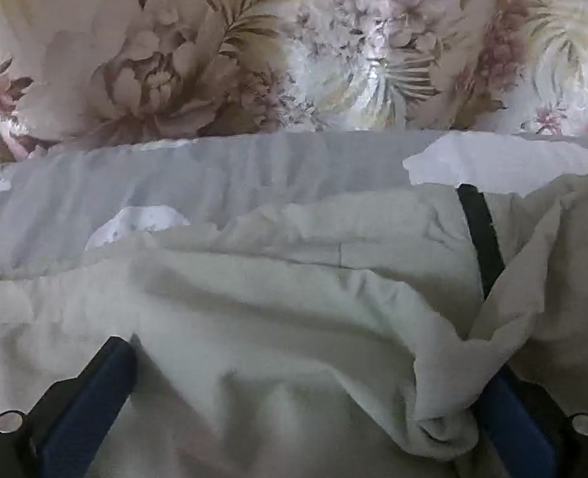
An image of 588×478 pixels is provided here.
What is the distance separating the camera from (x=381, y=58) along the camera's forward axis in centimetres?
24.5

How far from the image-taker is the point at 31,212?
194 millimetres

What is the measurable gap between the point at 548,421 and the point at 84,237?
20.5 centimetres

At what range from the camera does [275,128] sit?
1.180 ft

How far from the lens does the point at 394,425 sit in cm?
9.8

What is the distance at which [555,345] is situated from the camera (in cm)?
11.2

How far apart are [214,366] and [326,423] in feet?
0.123

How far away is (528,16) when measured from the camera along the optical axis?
0.861 ft

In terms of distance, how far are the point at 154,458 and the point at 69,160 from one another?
0.191 metres

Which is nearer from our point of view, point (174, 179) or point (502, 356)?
point (502, 356)

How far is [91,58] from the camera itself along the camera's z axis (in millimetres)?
201

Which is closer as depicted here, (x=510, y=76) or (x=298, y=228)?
(x=298, y=228)

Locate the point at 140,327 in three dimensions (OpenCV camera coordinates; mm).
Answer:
(-53, 31, 127)

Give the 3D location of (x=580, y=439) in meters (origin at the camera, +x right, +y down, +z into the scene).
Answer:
(0.060, 0.043, 0.058)

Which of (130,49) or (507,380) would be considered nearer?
(507,380)

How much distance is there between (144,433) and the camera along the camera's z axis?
0.345 feet

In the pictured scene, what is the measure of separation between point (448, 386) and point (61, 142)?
0.257 m

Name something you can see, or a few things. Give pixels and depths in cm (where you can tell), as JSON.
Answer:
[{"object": "short black strap", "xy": [480, 237]}, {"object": "grey bedsheet", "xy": [39, 198], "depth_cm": 19.9}, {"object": "pale cream garment", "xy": [294, 333], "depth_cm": 11.6}]
